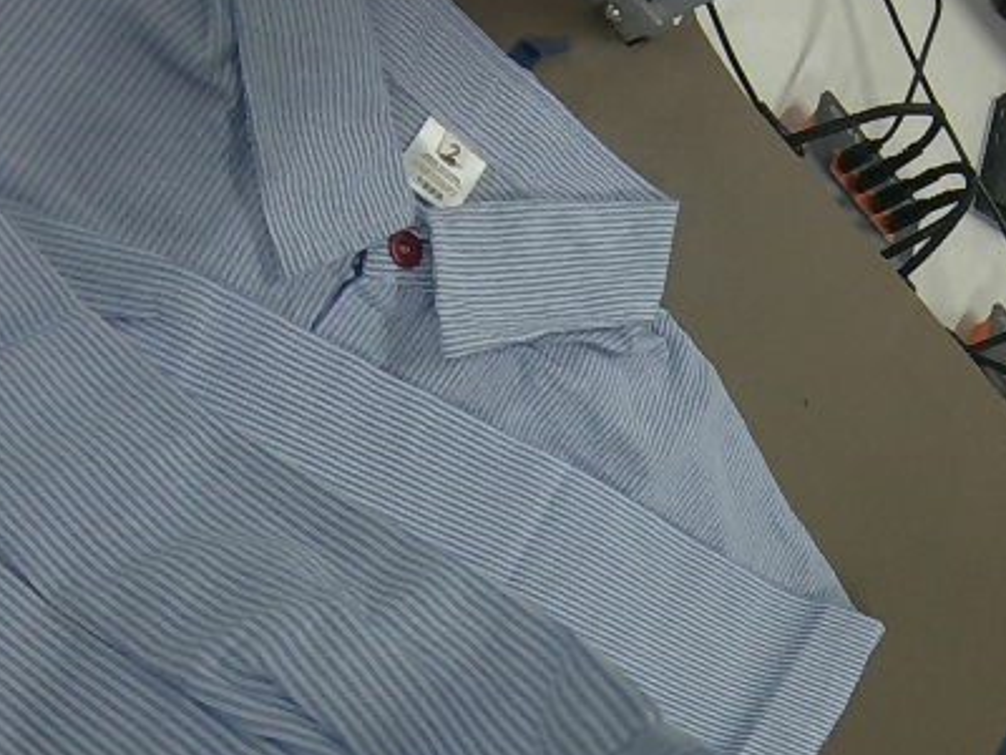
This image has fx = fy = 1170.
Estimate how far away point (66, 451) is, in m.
0.321
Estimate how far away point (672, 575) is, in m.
0.465
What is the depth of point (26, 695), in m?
0.299
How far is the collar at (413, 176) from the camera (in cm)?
37.9
